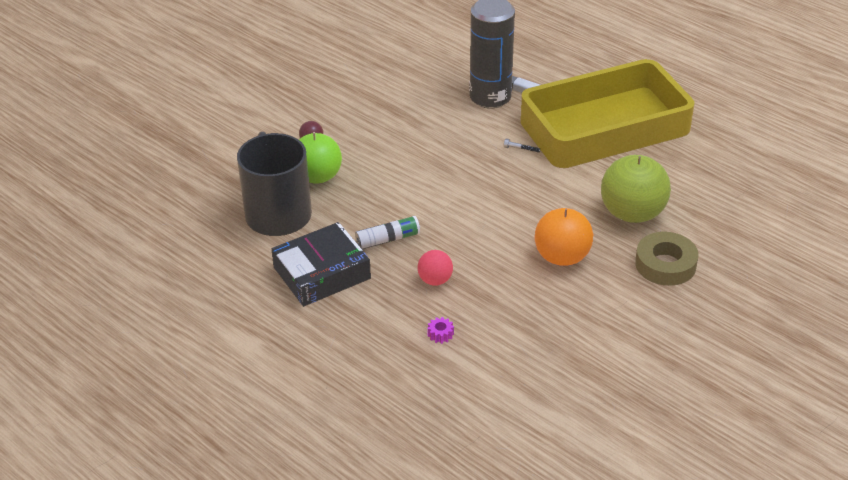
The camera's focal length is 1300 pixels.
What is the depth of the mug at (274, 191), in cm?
146.6
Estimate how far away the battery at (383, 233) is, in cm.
146.2
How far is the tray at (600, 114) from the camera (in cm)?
158.7
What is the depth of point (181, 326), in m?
1.361
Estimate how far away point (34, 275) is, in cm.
142.1
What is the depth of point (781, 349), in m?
1.327
